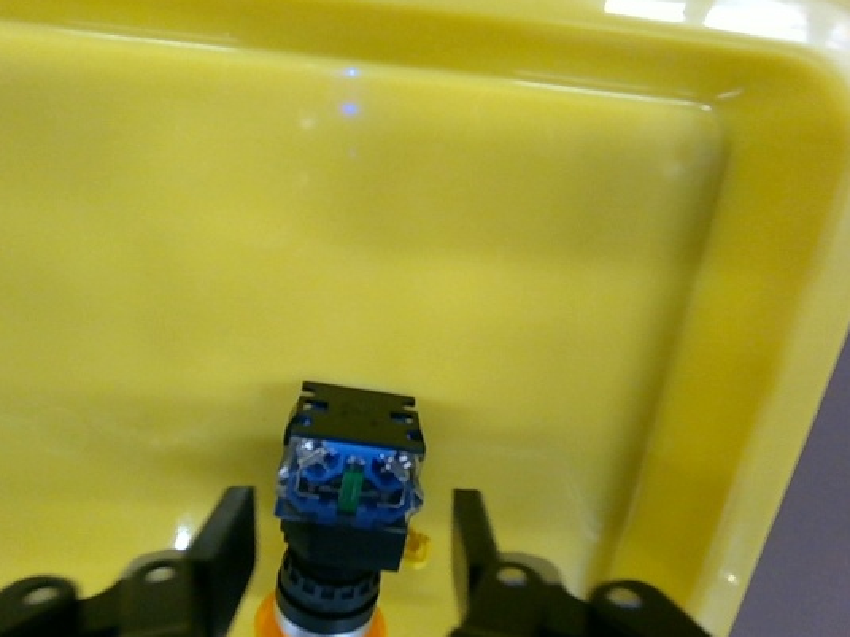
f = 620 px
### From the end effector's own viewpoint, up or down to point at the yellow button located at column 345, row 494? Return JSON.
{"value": "up"}

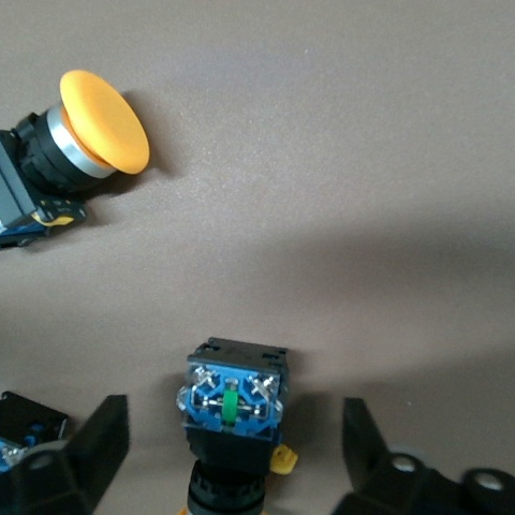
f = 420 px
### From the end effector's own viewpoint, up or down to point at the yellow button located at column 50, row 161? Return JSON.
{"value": "up"}

